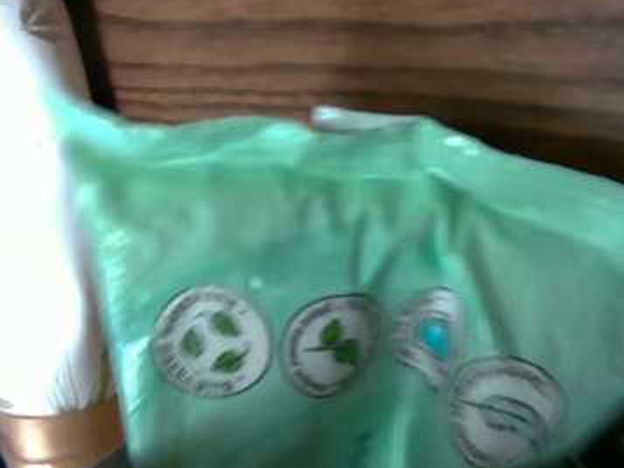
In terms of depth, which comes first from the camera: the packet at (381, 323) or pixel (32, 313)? The packet at (381, 323) is closer.
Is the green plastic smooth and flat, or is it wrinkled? It's wrinkled, with creases running through the plastic.
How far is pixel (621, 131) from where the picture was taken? About 2.7 inches.
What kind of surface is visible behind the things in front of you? Dark brown wood grain
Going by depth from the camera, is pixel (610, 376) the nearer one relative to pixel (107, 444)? yes
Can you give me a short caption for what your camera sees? A green plastic packet with round printed badges lies beside a white item on a wood-grain surface.
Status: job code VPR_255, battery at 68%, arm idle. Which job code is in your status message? VPR_255
